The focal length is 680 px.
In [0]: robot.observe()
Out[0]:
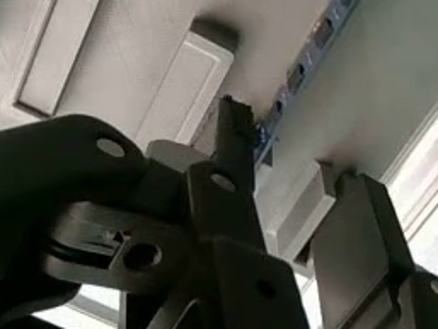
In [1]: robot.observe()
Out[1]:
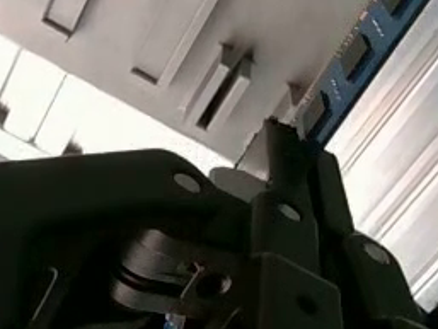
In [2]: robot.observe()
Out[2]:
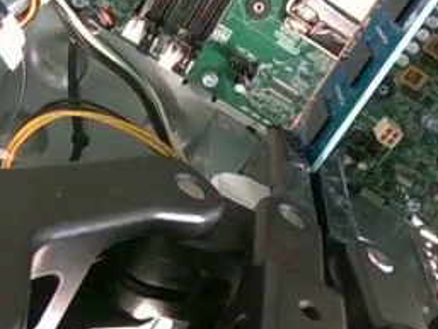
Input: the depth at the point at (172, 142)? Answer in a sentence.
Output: It's roughly 34.9cm from the lens.
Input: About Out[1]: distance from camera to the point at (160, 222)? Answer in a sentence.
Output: That's 11.3cm.
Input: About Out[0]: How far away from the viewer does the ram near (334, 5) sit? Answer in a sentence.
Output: It's roughly 22.6cm from the lens.
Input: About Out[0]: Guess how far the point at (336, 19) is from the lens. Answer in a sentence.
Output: That's 22.6cm.
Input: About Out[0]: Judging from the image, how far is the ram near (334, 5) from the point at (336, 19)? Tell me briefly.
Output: About 0.4cm, straight-line.
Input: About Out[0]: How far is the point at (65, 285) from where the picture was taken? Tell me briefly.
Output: Close to 11.2cm.
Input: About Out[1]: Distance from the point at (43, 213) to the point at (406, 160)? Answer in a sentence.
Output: I get 27.0cm.
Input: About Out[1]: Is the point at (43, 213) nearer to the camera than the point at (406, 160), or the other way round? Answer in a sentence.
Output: The point at (43, 213) is the nearer one.
